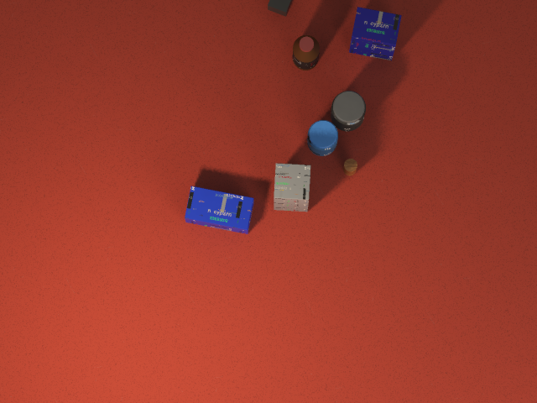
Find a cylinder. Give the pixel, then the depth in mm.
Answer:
(350,167), 4657 mm

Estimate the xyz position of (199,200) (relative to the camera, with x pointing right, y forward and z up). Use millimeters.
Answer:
(-144, 4629, 3)

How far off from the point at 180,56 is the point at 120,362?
66.1 cm

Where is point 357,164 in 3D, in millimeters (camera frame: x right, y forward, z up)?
(189, 4719, 79)

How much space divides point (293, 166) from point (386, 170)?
28.0cm

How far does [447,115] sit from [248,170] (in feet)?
1.436

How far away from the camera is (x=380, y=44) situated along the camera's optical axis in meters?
4.601

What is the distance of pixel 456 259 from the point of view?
4.692 metres

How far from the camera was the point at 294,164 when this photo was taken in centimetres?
452.1

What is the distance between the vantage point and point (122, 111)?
15.533 ft

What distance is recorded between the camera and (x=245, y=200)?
4.629 meters

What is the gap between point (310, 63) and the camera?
4.671m

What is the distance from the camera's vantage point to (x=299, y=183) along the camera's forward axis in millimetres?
4515

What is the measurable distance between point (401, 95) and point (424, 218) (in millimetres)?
268

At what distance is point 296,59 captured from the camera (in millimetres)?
4663
